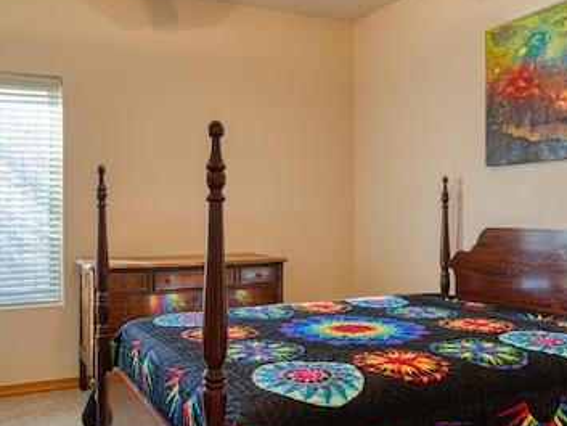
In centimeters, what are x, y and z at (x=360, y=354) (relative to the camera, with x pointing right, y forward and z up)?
(28, 210, -51)

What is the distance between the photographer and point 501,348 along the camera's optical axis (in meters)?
2.20

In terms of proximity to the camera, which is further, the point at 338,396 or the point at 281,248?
the point at 281,248

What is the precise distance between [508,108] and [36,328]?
3.30m

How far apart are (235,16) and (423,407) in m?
3.50

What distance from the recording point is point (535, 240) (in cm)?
315

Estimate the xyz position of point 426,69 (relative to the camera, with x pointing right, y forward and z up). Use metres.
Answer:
(1.00, 4.07, 1.00)

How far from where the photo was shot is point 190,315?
273 centimetres

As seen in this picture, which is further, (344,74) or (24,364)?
(344,74)

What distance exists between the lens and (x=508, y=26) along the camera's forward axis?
341 centimetres

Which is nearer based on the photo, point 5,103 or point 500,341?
point 500,341

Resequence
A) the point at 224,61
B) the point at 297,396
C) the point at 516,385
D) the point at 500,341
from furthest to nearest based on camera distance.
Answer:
1. the point at 224,61
2. the point at 500,341
3. the point at 516,385
4. the point at 297,396

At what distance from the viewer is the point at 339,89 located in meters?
4.88

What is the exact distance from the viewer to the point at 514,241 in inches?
129

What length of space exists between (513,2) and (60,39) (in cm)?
288

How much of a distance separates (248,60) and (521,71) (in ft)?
6.71

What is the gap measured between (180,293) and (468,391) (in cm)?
224

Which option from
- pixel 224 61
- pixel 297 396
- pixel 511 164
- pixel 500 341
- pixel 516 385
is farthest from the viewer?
pixel 224 61

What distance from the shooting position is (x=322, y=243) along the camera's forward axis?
189 inches

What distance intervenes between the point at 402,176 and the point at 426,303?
133 cm

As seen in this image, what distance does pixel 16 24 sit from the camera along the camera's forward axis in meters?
3.78

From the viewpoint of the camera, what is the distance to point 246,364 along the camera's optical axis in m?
1.94

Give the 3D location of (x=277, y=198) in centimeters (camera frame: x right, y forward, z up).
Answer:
(-5, 463, 11)
